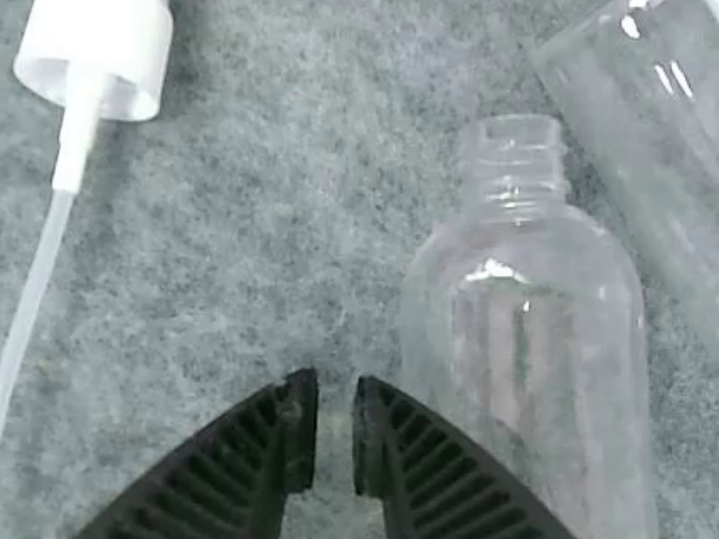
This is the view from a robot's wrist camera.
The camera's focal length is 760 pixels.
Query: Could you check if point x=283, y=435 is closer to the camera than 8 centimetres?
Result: no
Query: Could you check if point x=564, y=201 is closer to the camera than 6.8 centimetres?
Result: no
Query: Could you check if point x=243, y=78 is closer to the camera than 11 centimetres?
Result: no
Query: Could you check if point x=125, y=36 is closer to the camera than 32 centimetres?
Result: yes
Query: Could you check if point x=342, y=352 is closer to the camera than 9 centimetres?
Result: no
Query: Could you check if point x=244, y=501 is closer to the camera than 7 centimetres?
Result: no
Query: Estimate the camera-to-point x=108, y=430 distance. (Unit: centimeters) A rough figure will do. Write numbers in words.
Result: fourteen centimetres
